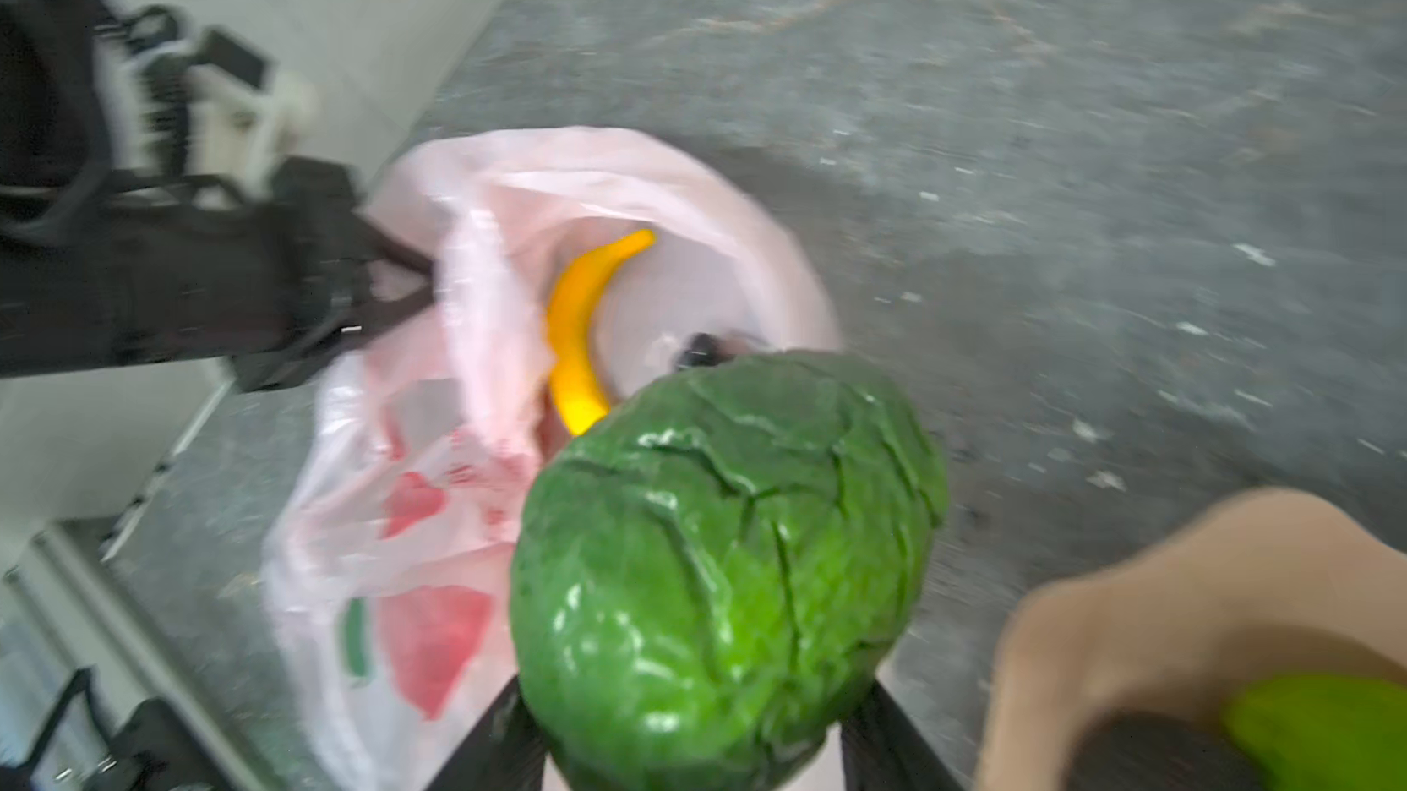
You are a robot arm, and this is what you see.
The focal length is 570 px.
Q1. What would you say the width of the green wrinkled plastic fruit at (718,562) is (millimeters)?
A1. 72

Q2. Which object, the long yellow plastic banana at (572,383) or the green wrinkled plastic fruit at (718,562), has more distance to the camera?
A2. long yellow plastic banana

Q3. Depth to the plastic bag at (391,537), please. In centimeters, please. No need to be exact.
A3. 27

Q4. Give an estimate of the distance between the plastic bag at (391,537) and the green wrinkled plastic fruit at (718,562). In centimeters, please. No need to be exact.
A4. 25

